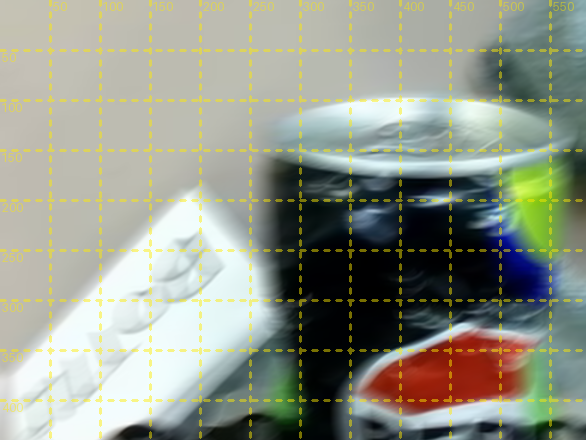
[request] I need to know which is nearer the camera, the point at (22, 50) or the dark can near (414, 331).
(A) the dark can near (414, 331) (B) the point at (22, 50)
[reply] A
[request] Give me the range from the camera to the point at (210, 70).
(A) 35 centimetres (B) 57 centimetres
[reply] A
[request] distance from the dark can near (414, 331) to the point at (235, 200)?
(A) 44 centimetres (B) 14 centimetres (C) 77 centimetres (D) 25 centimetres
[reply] D
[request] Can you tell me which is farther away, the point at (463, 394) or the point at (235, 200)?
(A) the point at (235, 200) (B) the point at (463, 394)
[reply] A
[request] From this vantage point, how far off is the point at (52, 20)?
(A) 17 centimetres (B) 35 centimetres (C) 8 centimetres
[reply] B
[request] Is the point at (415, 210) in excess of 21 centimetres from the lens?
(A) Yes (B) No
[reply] B
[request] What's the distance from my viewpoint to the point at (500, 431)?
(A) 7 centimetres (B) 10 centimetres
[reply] B
